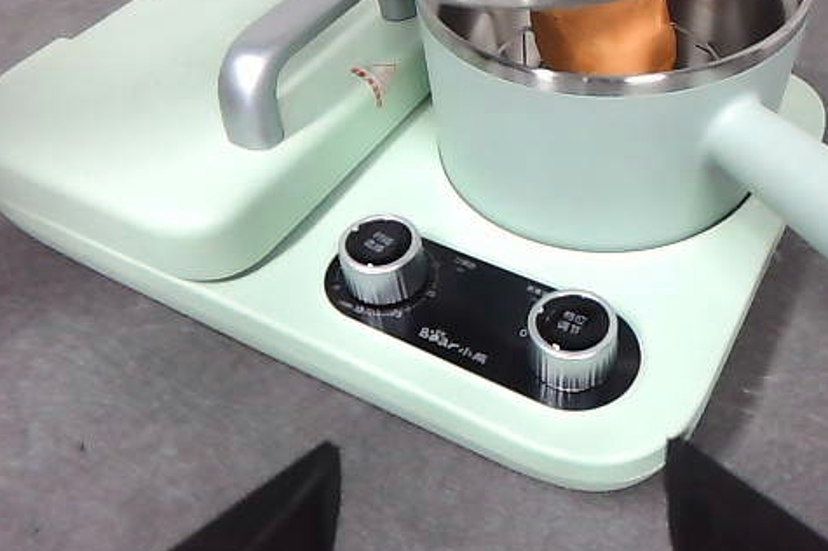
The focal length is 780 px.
Looking at this photo, which direction (right or left) should the gripper shift to avoid the small steamer near <598, 142>?
left

Image question: is the potato near <598, 23> up or down from the small steamer near <598, 142>?
up

Would the fingertips go beyond being level with the small steamer near <598, 142> if the gripper moved 4 inches the way it points?
nope

Is the gripper currently left of the potato near <598, 23>?
yep

